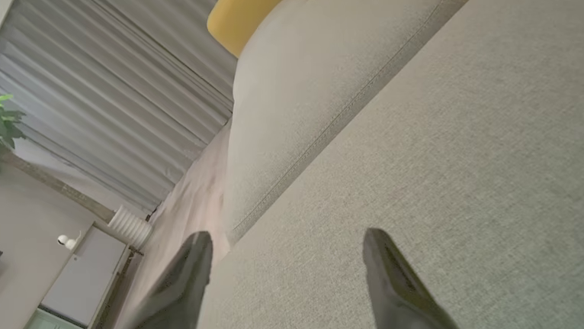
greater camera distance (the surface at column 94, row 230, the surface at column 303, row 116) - The surface at column 94, row 230
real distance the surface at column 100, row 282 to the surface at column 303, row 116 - 2.57 metres
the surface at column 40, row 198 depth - 3.21 metres
